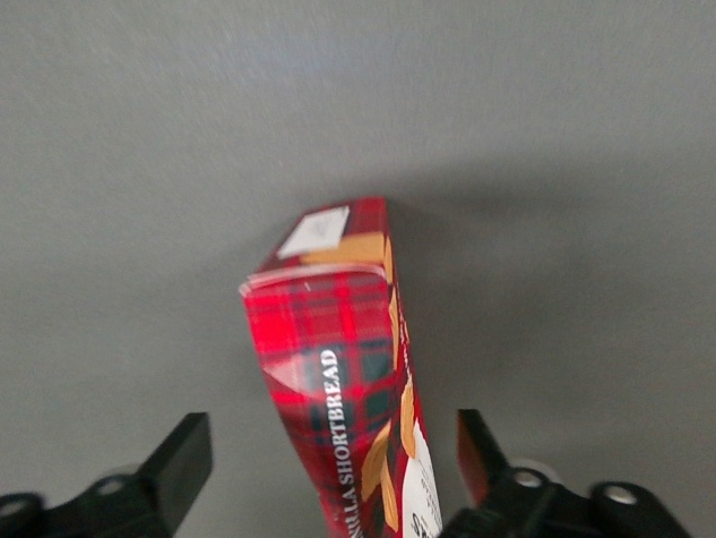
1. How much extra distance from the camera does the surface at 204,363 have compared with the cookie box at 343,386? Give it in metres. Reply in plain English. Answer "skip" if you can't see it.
Compared with the cookie box at 343,386, the surface at 204,363 is farther from the lens by 0.121 meters.
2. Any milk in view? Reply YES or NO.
NO
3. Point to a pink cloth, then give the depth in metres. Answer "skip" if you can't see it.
skip
